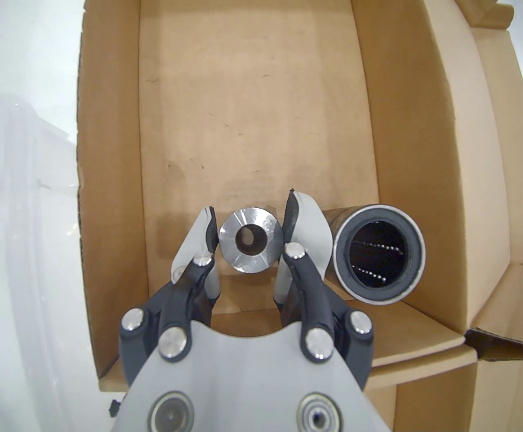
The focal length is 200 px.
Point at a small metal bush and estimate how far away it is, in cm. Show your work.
Location: (233, 245)
Opposite edges: (238, 210), (265, 269)
Span in the image = sqrt((265 - 238)^2 + (269 - 210)^2) = 65 px
Actual span ≈ 3.7 cm
Depth = focal length * actual span / span in the image = 200 * 3.7 / 65 = 11.4 cm
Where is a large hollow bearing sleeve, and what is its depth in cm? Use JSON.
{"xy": [379, 260], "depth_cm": 11.5}
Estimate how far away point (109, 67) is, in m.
0.122
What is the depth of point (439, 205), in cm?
12.1
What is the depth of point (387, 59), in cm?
14.8
